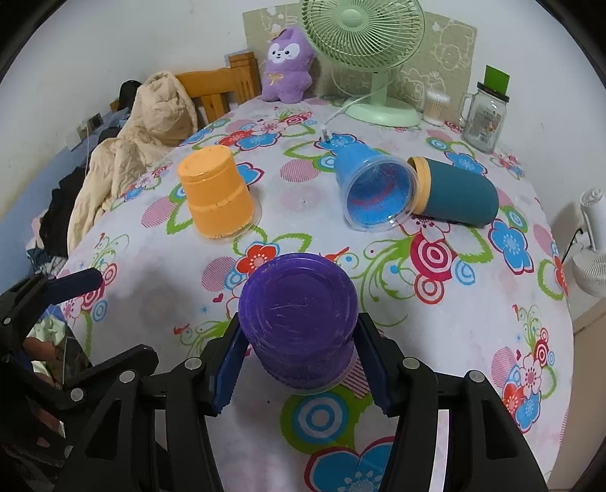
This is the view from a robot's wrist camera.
Between the spot at [207, 177] and the spot at [213, 215], which is at greater depth?
Answer:
spot at [213, 215]
Let me know how far beyond the spot at [252, 425] the spot at [443, 329] sits along the viewing direction. Give it in centimetres.
Answer:
2.8
The spot at [363, 156] — depth? Give it in centimetres.
Answer:
18.6
Calculate the distance from the spot at [363, 156] to the spot at [252, 425]. Give it in centimetres.
Answer:
23.1
